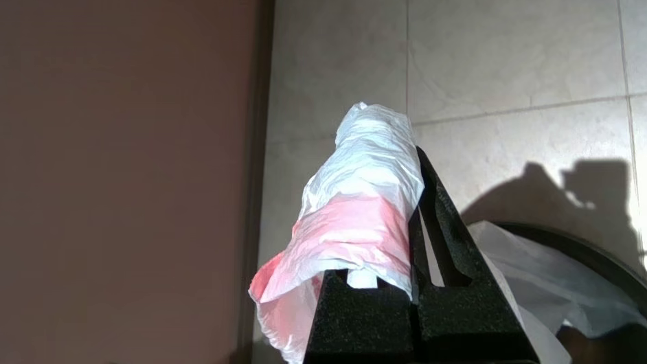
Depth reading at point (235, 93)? It's roughly 0.784 m from the lens.
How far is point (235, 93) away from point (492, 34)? Roughly 0.438 m.
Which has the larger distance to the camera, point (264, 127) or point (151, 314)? Point (264, 127) sits farther back.
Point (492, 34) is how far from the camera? Its depth is about 0.595 m.
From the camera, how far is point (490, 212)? Estimated at 0.571 m.
